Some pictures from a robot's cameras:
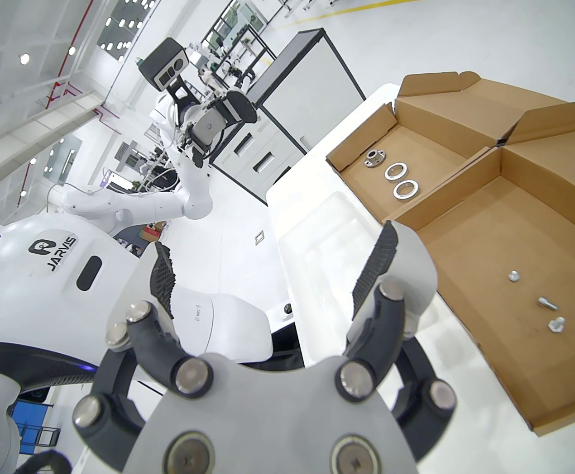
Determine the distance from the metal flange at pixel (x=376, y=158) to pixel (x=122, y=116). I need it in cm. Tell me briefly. Around 660 cm, point to point.
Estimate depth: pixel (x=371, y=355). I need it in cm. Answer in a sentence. I'd estimate 6 cm.
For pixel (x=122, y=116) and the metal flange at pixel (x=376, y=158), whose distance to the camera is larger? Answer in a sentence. My answer is pixel (x=122, y=116).
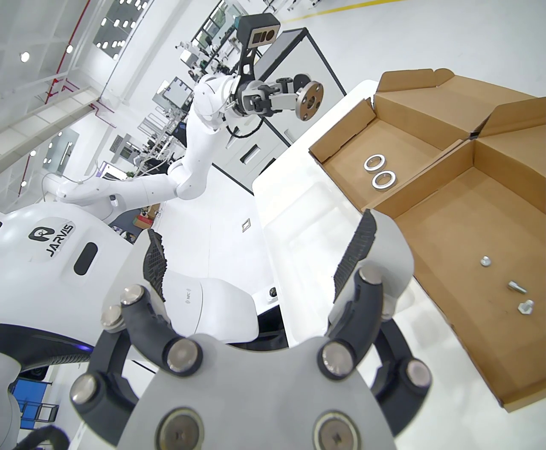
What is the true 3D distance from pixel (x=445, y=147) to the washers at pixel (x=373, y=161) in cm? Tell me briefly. Estimated: 15 cm.
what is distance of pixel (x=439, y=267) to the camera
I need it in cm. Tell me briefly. 31 cm.
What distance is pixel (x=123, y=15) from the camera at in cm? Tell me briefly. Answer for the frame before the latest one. About 379 cm.
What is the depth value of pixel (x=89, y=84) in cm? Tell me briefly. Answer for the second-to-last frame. 438 cm from the camera.
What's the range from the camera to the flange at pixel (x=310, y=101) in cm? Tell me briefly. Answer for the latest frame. Close to 30 cm.
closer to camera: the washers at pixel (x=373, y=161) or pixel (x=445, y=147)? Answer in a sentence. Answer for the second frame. Pixel (x=445, y=147) is closest.
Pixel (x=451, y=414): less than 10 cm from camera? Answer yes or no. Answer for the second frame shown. No
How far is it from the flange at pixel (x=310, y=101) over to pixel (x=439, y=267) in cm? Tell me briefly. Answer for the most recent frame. Around 34 cm.
